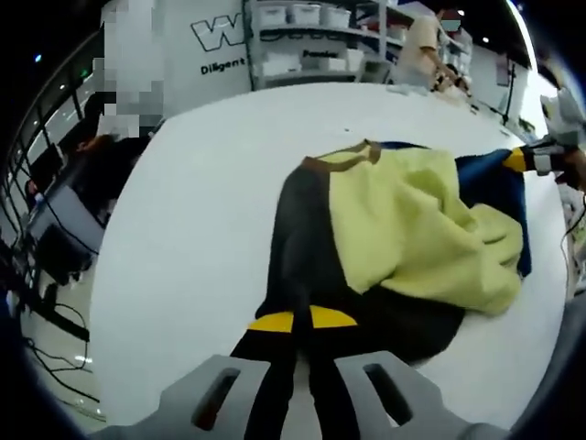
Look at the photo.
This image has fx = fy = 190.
Question: What is the distance between the camera and the surface at <243, 304>? No need to be exact.
Answer: The surface at <243, 304> sits about 148 mm away.

Question: What's farther from the viewpoint: the surface at <377, 311> or the surface at <330, 104>?
Answer: The surface at <330, 104>, by depth.

Question: Let me check the distance from the surface at <330, 104> to the surface at <442, 187>. No need to be exact.
Answer: ~446 mm

Question: Looking from the camera, how much further away is the surface at <324, 187> than the surface at <340, 268>? No need to be exact.
Answer: 65 mm, approximately.

Question: Find the real distance, not the image one, between the surface at <243, 304> and the surface at <324, 187>. No need to be exact.
Answer: 142 mm

Question: How far is the surface at <442, 187> from where the picture was taken? No need to be exact.
Answer: 157 mm, roughly.

Question: Depth to the surface at <305, 219>, please. No need to be exact.
Answer: About 173 mm.

